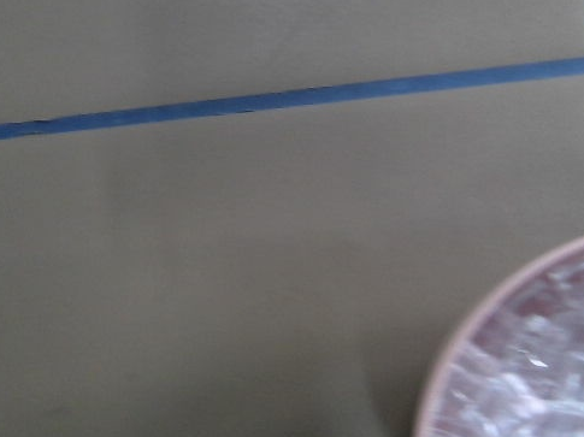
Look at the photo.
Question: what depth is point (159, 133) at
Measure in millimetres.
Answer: 331

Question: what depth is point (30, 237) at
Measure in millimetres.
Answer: 325

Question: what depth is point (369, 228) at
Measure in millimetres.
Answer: 326

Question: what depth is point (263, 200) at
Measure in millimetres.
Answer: 327

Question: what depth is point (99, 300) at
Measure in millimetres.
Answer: 322

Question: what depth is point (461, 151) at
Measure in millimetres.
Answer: 330

